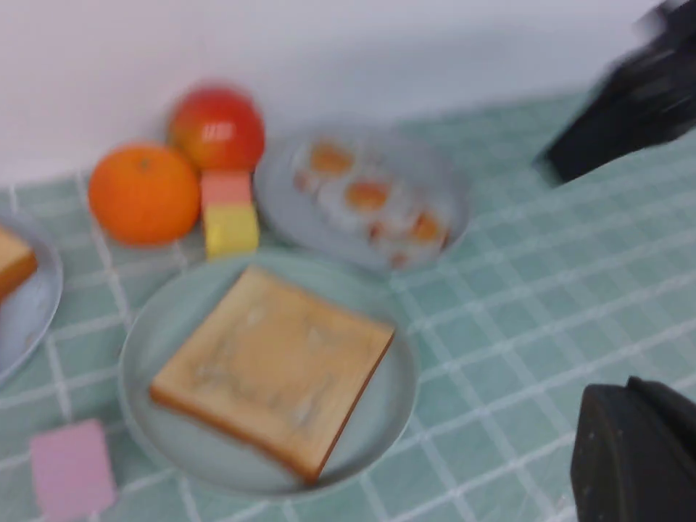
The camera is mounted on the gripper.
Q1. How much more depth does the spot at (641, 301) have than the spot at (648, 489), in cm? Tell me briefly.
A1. 47 cm behind.

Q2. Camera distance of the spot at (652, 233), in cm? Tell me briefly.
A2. Somewhere near 63 cm.

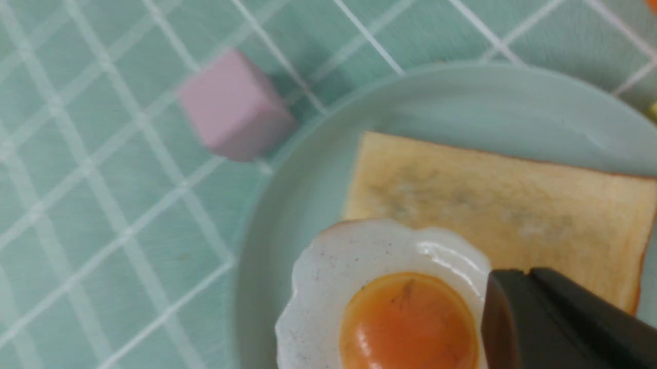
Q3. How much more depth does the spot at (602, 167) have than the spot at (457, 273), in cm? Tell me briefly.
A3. 6 cm behind.

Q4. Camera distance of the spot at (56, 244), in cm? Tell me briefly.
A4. Somewhere near 26 cm.

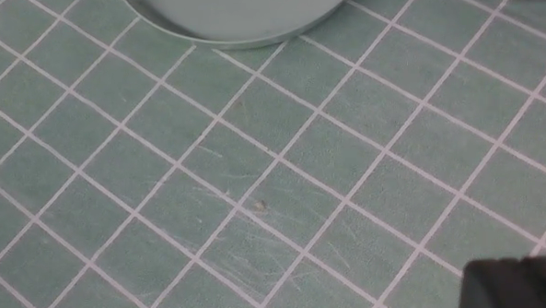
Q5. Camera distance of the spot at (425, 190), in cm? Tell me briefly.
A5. Somewhere near 49 cm.

